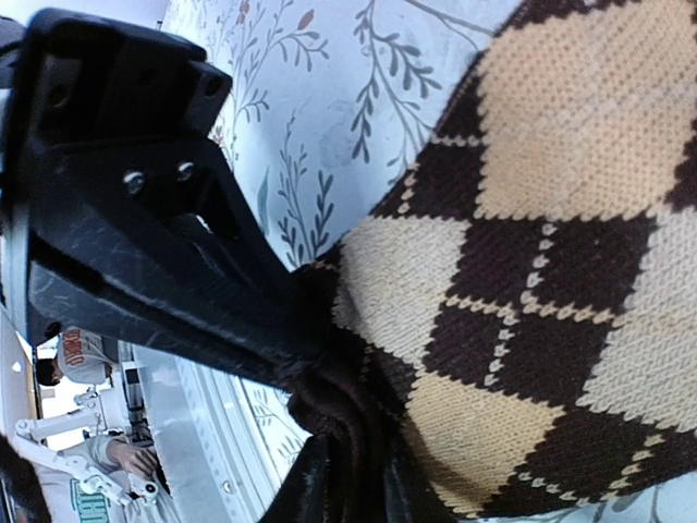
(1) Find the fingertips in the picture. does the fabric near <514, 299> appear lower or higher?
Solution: higher
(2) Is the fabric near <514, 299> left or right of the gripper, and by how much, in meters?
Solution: 0.028 to the right
